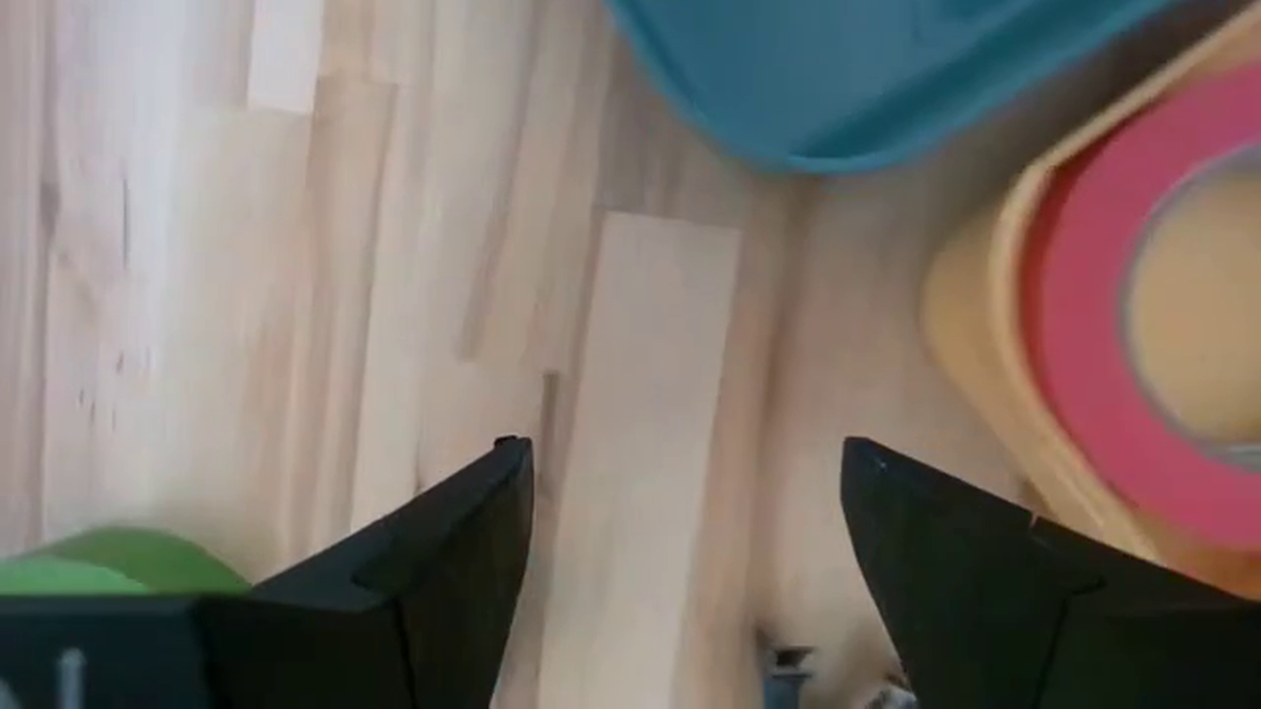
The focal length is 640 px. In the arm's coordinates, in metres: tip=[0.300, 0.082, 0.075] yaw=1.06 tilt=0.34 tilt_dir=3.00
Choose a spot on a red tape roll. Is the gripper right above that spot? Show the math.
Red tape roll: pixel (1189, 485)
Going straight down, the gripper lands at: (707, 413)
Error right in the image ≈ 0.117 m
Error up in the image ≈ -0.013 m
Image right, in the arm's axes = (cos(yaw), sin(yaw)) = (cos(1.06), sin(1.06)) = (0.489, 0.872)
Image up, in the arm's axes = (-sin(yaw), cos(yaw)) = (-0.872, 0.489)
Move = error right · image right + error up · image up = 0.117 · (0.489, 0.872) + (-0.013) · (-0.872, 0.489) = (0.069, 0.096) m
Goal = tip + move = (0.300, 0.082) + (0.069, 0.096) = (0.369, 0.178) m
Distance to move = √(0.069² + 0.096²) = 0.118 m
Lined up (within 0.02 m)? 0.118 ≥ 0.02, so no
